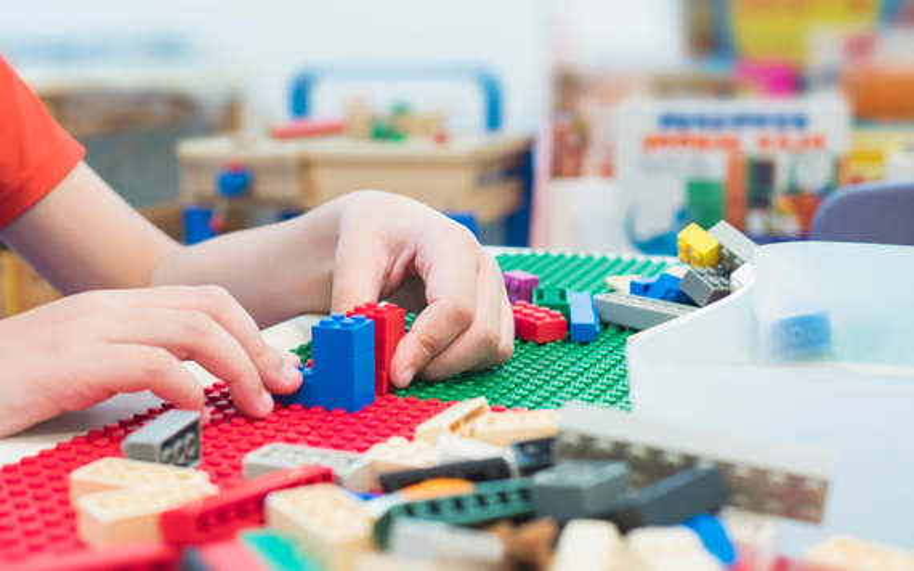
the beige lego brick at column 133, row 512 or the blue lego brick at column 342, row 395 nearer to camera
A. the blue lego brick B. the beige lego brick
B
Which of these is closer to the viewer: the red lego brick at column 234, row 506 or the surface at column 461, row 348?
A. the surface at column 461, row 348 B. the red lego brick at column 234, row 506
B
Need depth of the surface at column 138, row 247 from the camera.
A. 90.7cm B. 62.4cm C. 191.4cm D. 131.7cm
B
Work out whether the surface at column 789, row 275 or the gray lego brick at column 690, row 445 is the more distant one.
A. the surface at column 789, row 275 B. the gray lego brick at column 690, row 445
A
